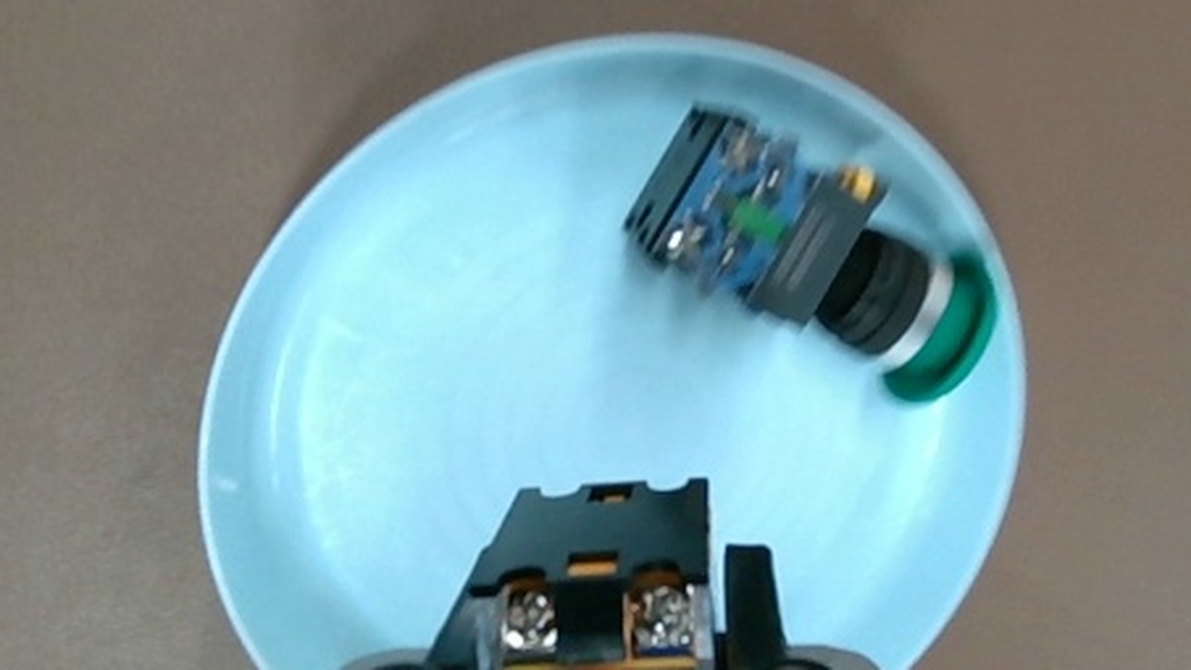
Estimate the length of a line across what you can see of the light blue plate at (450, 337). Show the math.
Actual size ≈ 17.7 cm
Edge pixels: (210, 387), (1021, 344)
Size in the image = √((1021 − 210)² + (387 − 344)²) = 812 px
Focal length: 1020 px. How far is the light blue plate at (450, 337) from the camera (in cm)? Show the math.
Distance from the camera = focal length × actual size / size in the image = 1020 × 17.7 / 812 = 22.2 cm
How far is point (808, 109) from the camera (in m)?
0.22
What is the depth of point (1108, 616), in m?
0.29
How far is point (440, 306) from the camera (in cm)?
22.3
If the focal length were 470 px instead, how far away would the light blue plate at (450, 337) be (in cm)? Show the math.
Distance from the camera = focal length × actual size / size in the image = 470 × 17.7 / 812 = 10.2 cm
